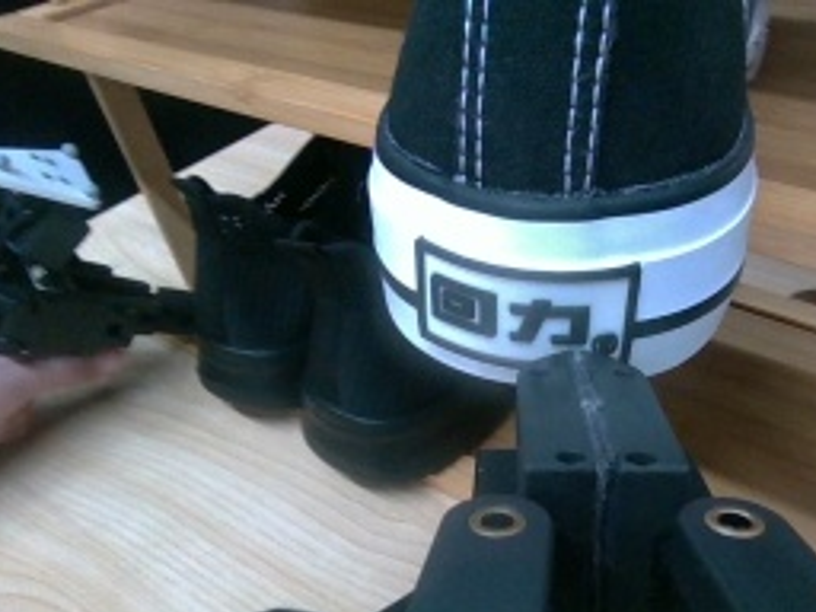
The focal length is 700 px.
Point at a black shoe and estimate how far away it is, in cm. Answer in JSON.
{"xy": [565, 170], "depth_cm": 12.7}
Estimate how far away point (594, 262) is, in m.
0.13
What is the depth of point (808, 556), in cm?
6.7
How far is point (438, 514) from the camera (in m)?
0.34
